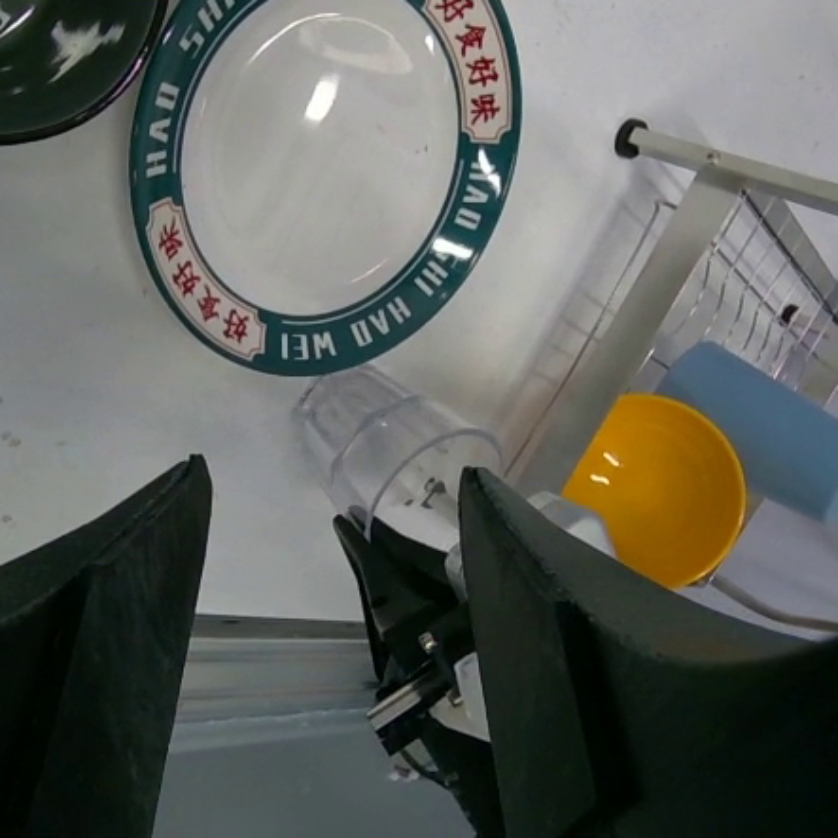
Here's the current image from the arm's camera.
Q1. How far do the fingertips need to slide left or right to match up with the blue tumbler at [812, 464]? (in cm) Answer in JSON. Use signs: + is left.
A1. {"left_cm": -28.3}

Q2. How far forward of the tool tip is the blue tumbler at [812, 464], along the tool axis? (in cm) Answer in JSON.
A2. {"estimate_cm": 17.7}

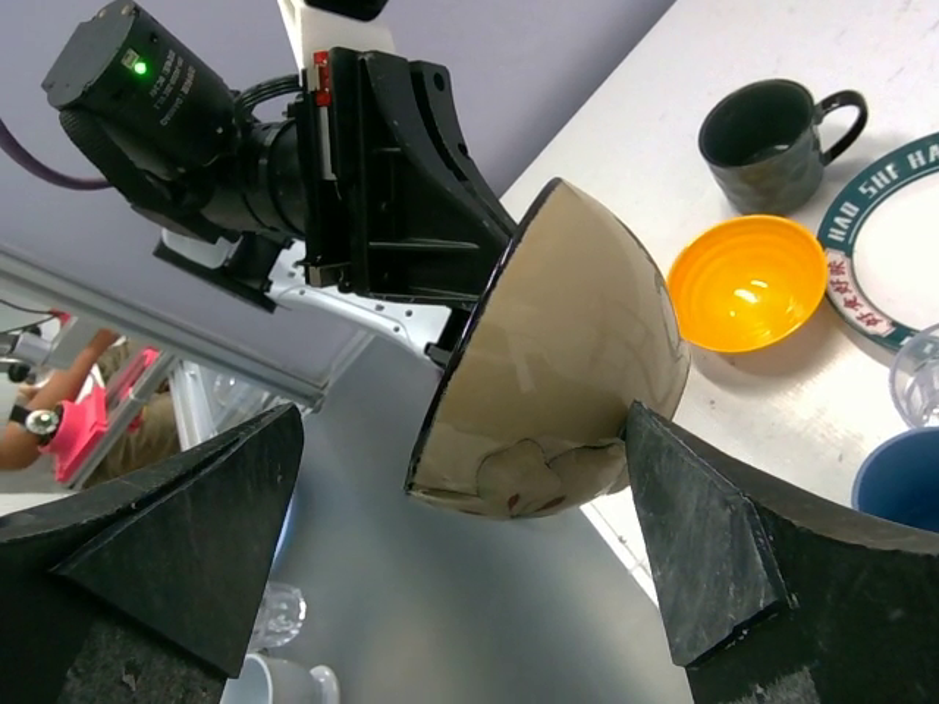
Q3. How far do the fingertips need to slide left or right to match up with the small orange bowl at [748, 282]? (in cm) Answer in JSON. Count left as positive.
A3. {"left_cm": -23.6}

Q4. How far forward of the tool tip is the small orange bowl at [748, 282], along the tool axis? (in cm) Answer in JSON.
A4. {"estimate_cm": 28.6}

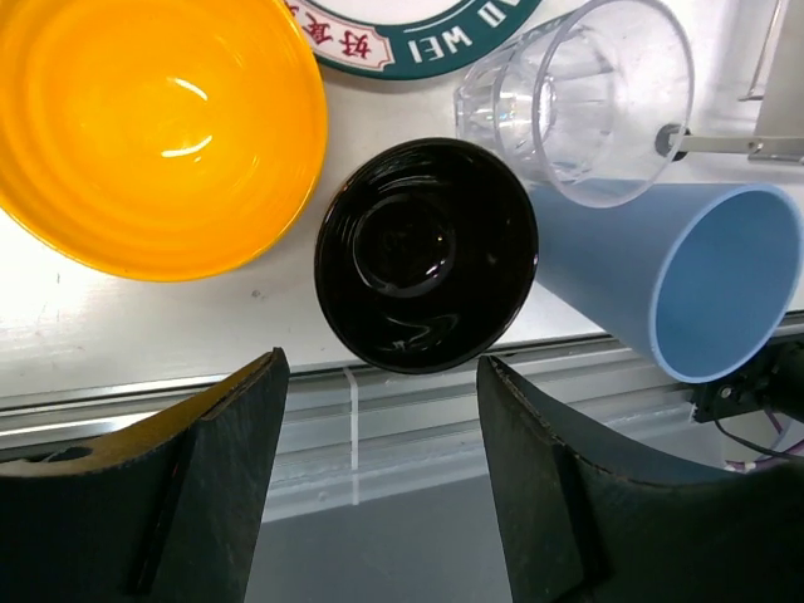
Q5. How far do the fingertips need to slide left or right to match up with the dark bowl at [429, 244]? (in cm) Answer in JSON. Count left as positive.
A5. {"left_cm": -2.0}

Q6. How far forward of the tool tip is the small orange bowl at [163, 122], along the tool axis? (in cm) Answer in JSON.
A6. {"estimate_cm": 11.1}

